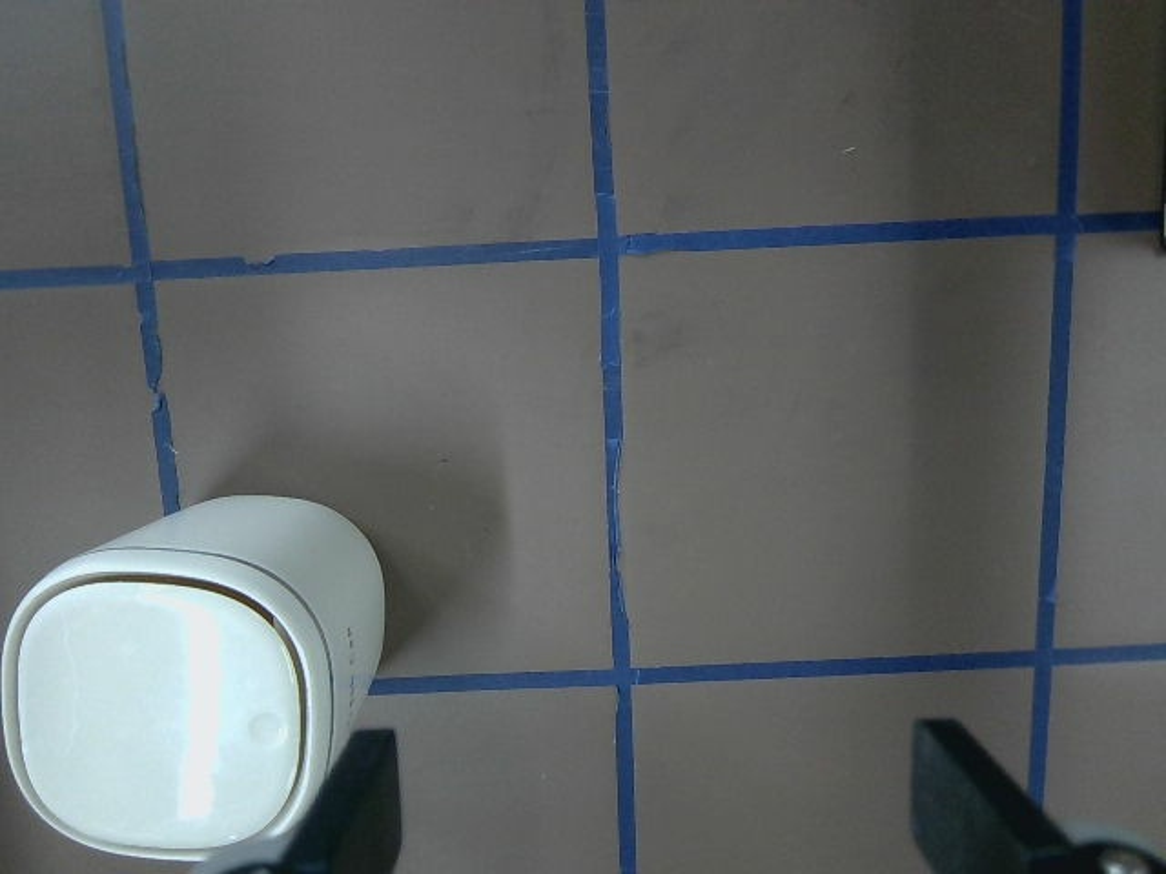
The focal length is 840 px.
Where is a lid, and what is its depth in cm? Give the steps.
Location: (159, 691)
Edges: (19, 715), (299, 715)
Apparent size = 299 - 19 = 280 px
Physical size ≈ 11.3 cm
Depth = focal length · physical size / apparent size = 840 · 11.3 / 280 = 33.9 cm
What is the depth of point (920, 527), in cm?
46.1
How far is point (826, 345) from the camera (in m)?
0.444
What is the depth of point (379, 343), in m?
0.444
